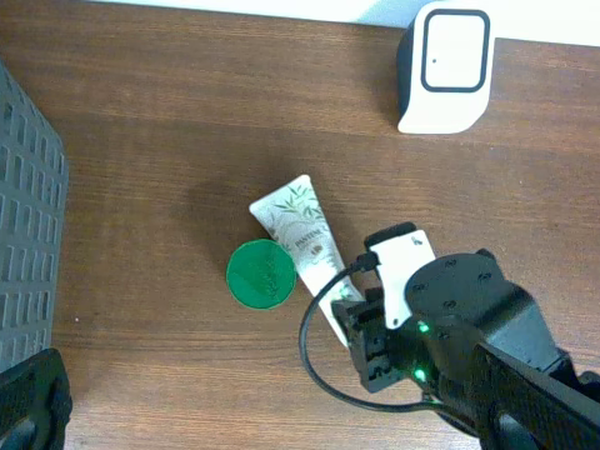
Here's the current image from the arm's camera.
Question: Tell me if the surface at (309, 154) is nearer to the camera than 9 in.
Answer: nope

Question: farther from camera: the surface at (320, 55) or the surface at (446, 41)?
Answer: the surface at (320, 55)

Question: How far does the surface at (318, 149) lie from the point of view of this shot (inches)?
Answer: approx. 19 in

